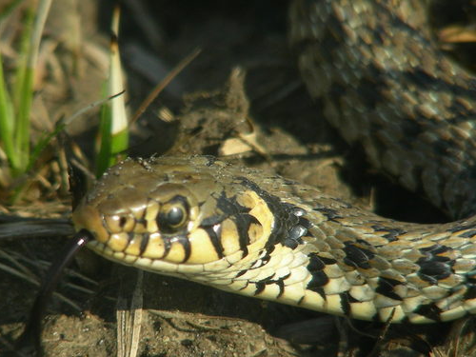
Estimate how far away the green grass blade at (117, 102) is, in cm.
125.5
